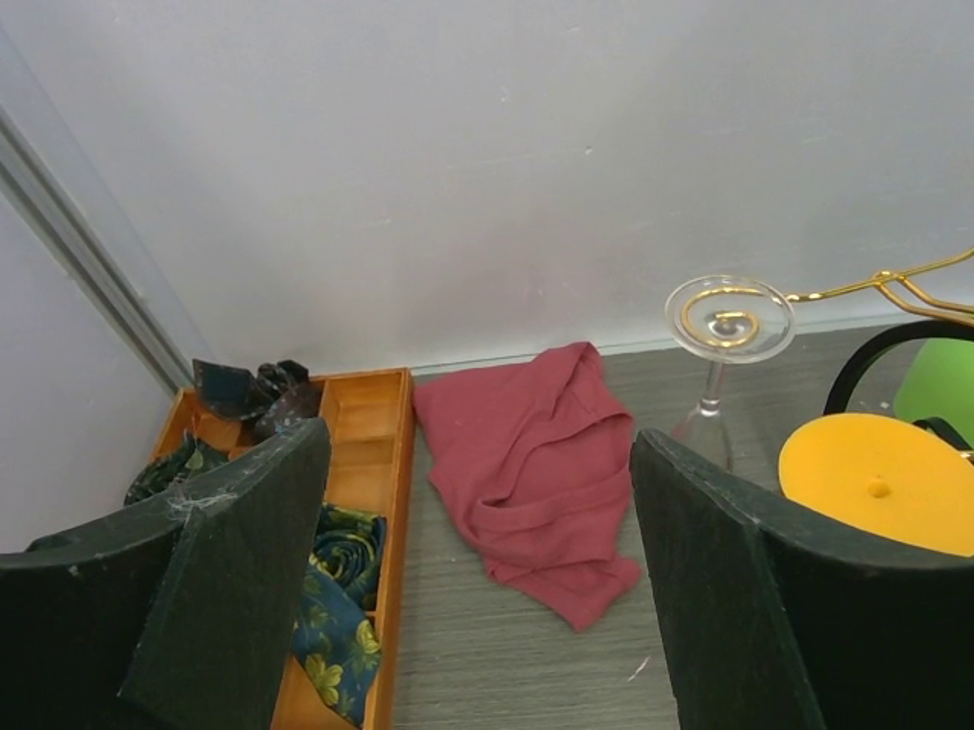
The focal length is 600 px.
Prompt: Relative to my fingertips, how far to the side is the red cloth at (533, 472)? Don't use digits.
Response: four centimetres right

Prompt: What's the forward offset of the red cloth at (533, 472) from the fingertips along the tool axis? Don't use digits.
Response: nineteen centimetres

